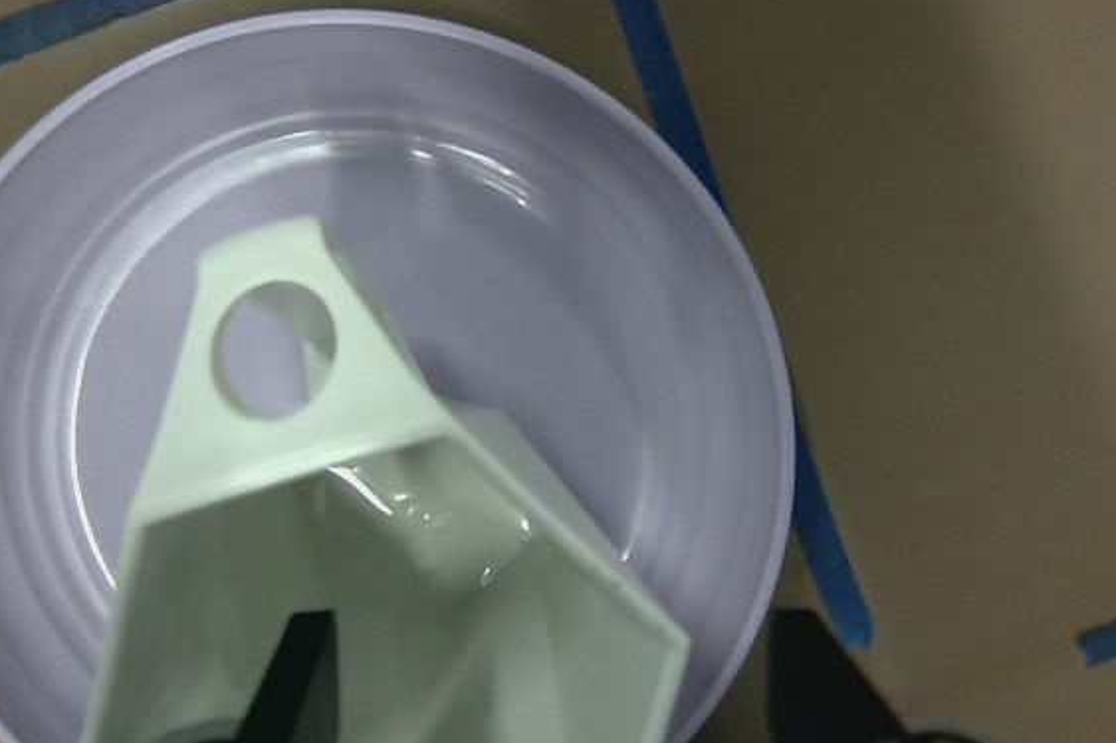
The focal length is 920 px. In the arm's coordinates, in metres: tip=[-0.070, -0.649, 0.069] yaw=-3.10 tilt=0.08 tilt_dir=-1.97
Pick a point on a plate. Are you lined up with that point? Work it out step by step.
Plate: pixel (565, 280)
Where the gripper would land: (535, 542)
Error right in the image ≈ 0.010 m
Error up in the image ≈ 0.062 m
Image right, in the arm's axes = (cos(yaw), sin(yaw)) = (cos(-3.10), sin(-3.10)) = (-0.999, -0.042)
Image up, in the arm's axes = (-sin(yaw), cos(yaw)) = (0.042, -0.999)
Move = error right · image right + error up · image up = 0.010 · (-0.999, -0.042) + 0.062 · (0.042, -0.999) = (-0.007, -0.062) m
Goal = tip + move = (-0.070, -0.649) + (-0.007, -0.062) = (-0.077, -0.711) m
Length of the move = √((-0.007)² + (-0.062)²) = 0.062 m
Lined up (within 0.02 m)? 0.062 ≥ 0.02, so no
